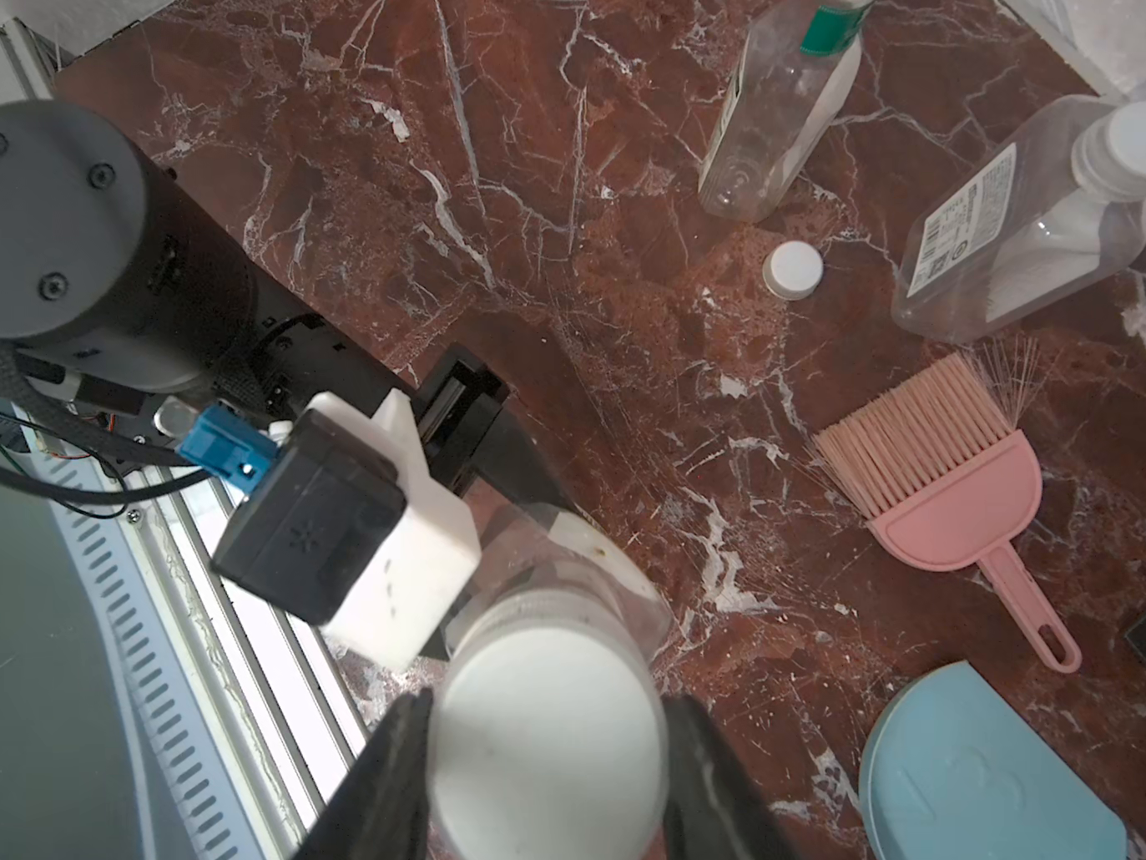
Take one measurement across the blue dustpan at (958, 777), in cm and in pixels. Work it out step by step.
True span ~ 13.7 cm
Edges: (860, 777), (1077, 777)
Span in the image = 1077 - 860 = 217 px
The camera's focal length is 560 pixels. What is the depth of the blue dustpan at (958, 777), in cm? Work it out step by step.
Depth = focal length * true span / span in the image = 560 * 13.7 / 217 = 35.4 cm
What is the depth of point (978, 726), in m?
0.360
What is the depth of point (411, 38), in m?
0.488
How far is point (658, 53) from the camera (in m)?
0.471
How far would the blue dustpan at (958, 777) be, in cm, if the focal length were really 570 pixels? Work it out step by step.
Depth = focal length * true span / span in the image = 570 * 13.7 / 217 = 36.0 cm
